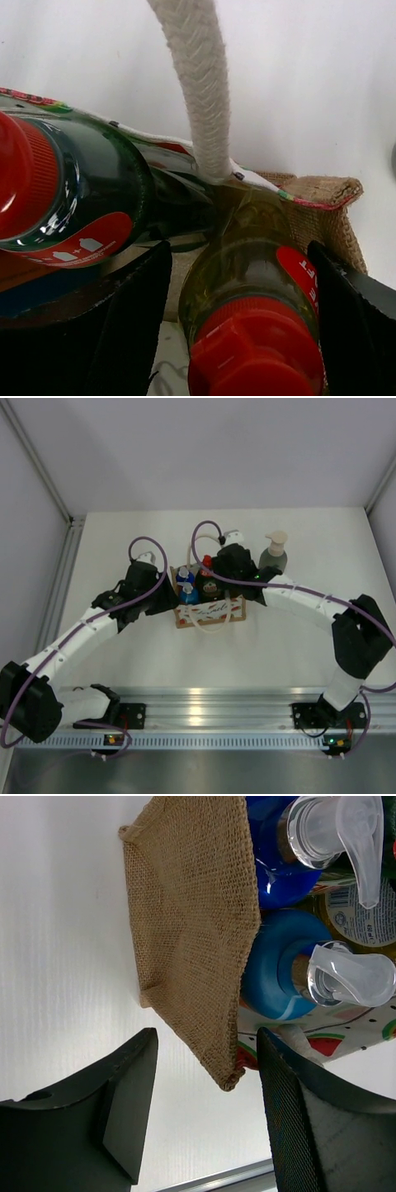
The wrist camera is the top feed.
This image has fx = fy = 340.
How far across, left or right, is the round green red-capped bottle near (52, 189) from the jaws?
4.3 cm left
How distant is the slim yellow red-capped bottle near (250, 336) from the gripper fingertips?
roughly 7.8 cm
